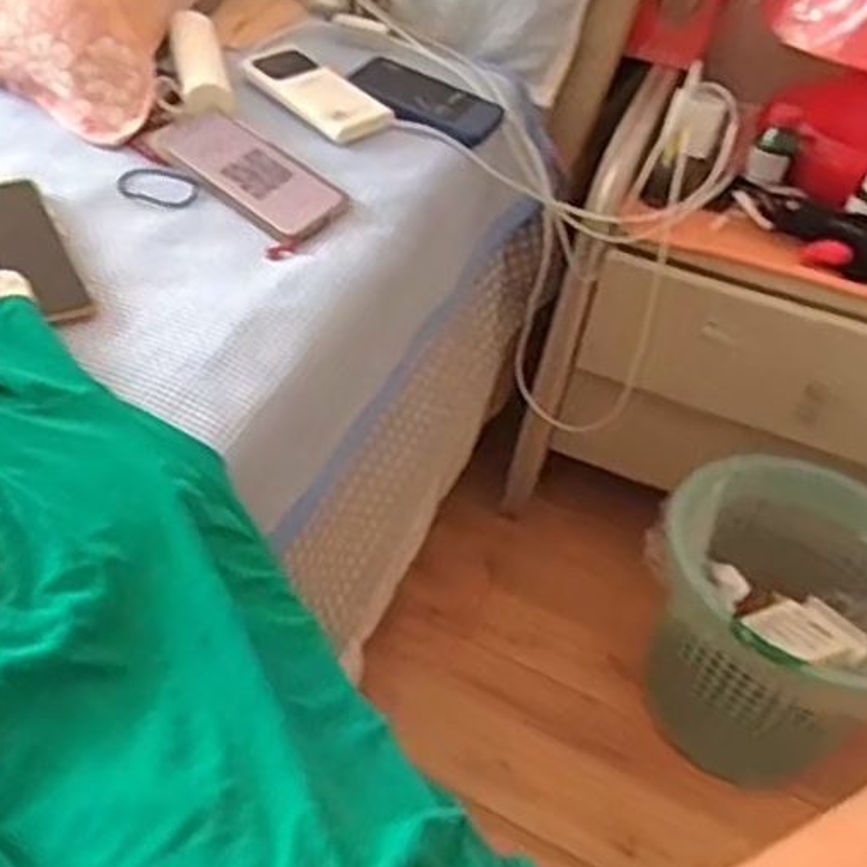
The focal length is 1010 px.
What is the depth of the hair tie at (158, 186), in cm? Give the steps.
Edges: (117, 178), (198, 198)
True size ≈ 6.7 cm
Size in pixels = √((198 − 117)² + (198 − 178)²) = 83 px
Depth = focal length × true size ÷ size in pixels = 1010 × 6.7 ÷ 83 = 81.5 cm
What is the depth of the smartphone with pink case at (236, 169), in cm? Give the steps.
Edges: (174, 120), (326, 226)
True size ≈ 15.2 cm
Size in pixels = √((326 − 174)² + (226 − 120)²) = 185 px
Depth = focal length × true size ÷ size in pixels = 1010 × 15.2 ÷ 185 = 83.0 cm
